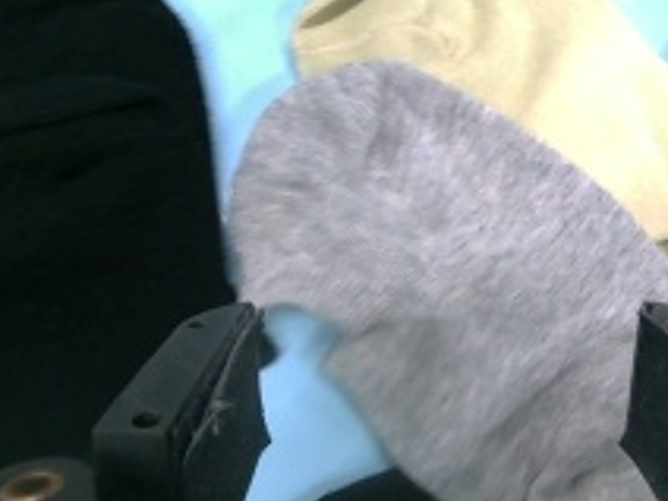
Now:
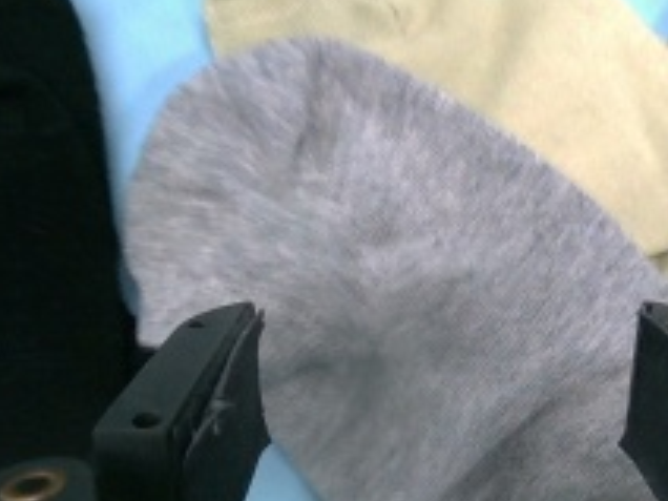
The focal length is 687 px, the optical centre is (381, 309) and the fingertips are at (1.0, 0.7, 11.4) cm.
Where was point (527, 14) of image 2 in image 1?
[555, 42]
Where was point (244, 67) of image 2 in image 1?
[327, 85]
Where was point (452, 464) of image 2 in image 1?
[493, 410]
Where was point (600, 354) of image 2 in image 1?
[616, 321]
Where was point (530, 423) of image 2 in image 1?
[558, 379]
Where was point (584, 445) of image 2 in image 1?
[603, 396]
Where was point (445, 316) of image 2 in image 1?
[489, 286]
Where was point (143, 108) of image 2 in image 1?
[243, 117]
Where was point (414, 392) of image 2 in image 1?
[463, 349]
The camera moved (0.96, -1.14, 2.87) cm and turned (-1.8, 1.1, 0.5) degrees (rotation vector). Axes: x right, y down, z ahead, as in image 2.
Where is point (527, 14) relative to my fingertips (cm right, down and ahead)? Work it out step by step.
Match in image 1: (555, 42)
Lens distortion: small
With the camera's turn undone = (555, 42) rotated by (1.8, -1.1, -0.5) degrees = (541, 17)
Shift in x = 541 - 527 = 14 px
Pixels from centre = 541 - 381 = 160 px
Depth = (focal length * move right - pixels from centre * move ahead) / shift = (687 * 0.96 - 160 * 2.87) / 14 = (659.52 - 459.2) / 14 = 200.32 / 14 = 14.3 cm
Right of the camera = (x - centre x) * depth / focal length = (527 - 381) * 14.3 / 687 = 3.0 cm
Down from the camera = (y - centre y) * depth / focal length = (14 - 309) * 14.3 / 687 = -6.1 cm
From the fingertips = (right, down, depth) - fingertips = (3.0, -6.1, 14.3) - (1.0, 0.7, 11.4) = (2.0, -6.8, 2.9) cm
Between the fingers? no
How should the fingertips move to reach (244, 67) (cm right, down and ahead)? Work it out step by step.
Match in image 1: (327, 85)
Lens distortion: small
With the camera's turn undone = (327, 85) rotated by (1.8, -1.1, -0.5) degrees = (311, 61)
Shift in x = 311 - 244 = 67 px
Pixels from centre = 311 - 381 = -70 px
Depth = (focal length * move right - pixels from centre * move ahead) / shift = (687 * 0.96 - (-70) * 2.87) / 67 = (659.52 - (-200.9)) / 67 = 860.42 / 67 = 12.8 cm
Right of the camera = (x - centre x) * depth / focal length = (244 - 381) * 12.8 / 687 = -2.6 cm
Down from the camera = (y - centre y) * depth / focal length = (67 - 309) * 12.8 / 687 = -4.5 cm
From the fingertips = (right, down, depth) - fingertips = (-2.6, -4.5, 12.8) - (1.0, 0.7, 11.4) = (-3.6, -5.2, 1.4) cm
Between the fingers? no
